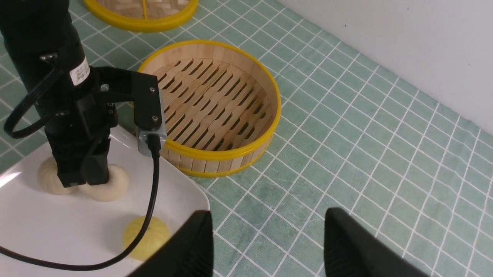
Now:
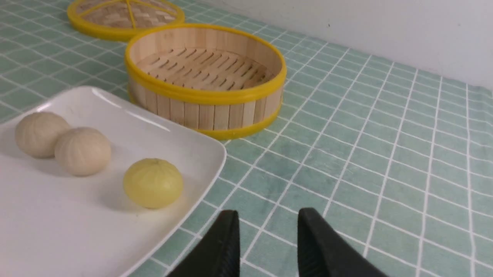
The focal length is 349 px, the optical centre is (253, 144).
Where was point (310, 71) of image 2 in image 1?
[311, 88]
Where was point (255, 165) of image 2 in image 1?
[233, 210]
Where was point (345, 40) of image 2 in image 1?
[357, 45]
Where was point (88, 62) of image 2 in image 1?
[100, 63]
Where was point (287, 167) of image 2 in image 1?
[261, 214]
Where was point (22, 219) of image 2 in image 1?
[48, 256]
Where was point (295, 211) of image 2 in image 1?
[255, 264]
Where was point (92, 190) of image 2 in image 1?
[100, 231]
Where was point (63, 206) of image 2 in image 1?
[78, 246]
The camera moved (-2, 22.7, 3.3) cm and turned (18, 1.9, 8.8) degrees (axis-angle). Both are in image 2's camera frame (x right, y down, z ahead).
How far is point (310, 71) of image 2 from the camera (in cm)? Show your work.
Same point in image 1: (311, 88)
Lens distortion: small
Corrected for the turn = (311, 88) rotated by (-18, -1.9, -8.8) degrees = (298, 191)
Parallax in y = 191 - 71 = 120 px
Pixels from centre = 191 - 144 = 47 px
Depth = (focal length * move down - pixels from centre * move ahead) / parallax = (349 * 22.7 - 47 * 3.3) / 120 = (7922.3 - 155.1) / 120 = 7767.2 / 120 = 64.7 cm
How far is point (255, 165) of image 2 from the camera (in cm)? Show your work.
Same point in image 1: (233, 210)
Lens distortion: small
Corrected for the turn = (233, 210) rotated by (-18, -1.9, -8.8) degrees = (239, 339)
Parallax in y = 339 - 165 = 174 px
Pixels from centre = 339 - 144 = 195 px
Depth = (focal length * move down - pixels from centre * move ahead) / parallax = (349 * 22.7 - 195 * 3.3) / 174 = (7922.3 - 643.5) / 174 = 7278.8 / 174 = 41.8 cm
